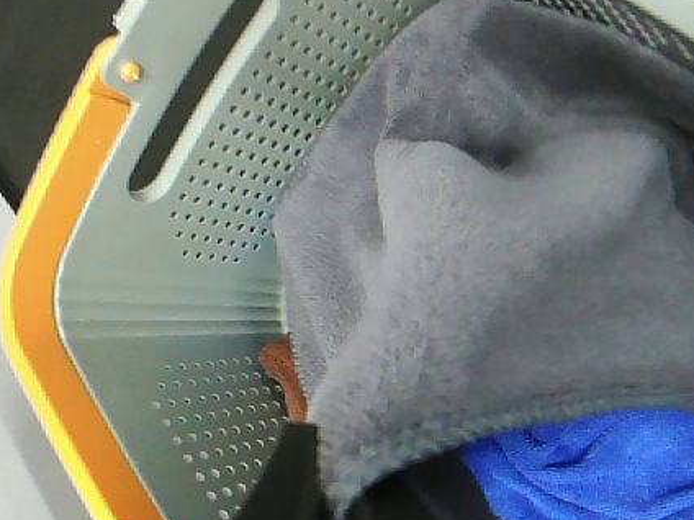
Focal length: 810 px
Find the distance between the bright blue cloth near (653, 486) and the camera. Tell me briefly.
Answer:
About 332 millimeters from the camera.
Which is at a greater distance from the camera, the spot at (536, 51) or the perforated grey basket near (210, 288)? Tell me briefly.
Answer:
It's the perforated grey basket near (210, 288).
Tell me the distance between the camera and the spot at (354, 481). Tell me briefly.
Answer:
Close to 96 millimeters.
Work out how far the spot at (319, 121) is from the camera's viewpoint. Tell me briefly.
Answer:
Approximately 419 millimeters.
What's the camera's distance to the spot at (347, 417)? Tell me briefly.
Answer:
That's 109 millimeters.
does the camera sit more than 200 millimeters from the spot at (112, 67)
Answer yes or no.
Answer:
yes
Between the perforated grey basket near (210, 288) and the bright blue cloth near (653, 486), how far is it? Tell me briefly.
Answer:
My estimate is 248 millimeters.
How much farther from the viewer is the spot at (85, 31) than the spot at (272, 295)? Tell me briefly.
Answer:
Approximately 137 millimeters.
